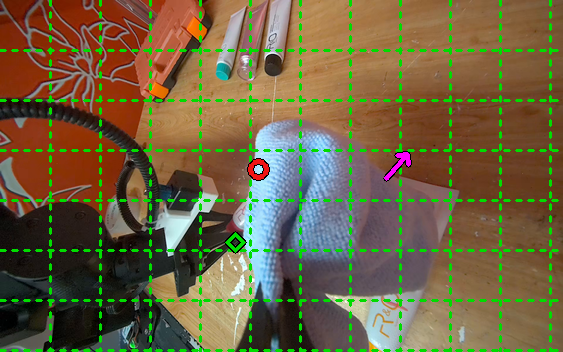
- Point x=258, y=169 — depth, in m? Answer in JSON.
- {"result_m": 0.09}
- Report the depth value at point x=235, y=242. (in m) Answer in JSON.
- {"result_m": 0.31}
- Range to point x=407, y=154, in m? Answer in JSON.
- {"result_m": 0.22}
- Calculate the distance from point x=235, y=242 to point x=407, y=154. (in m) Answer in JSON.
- {"result_m": 0.26}
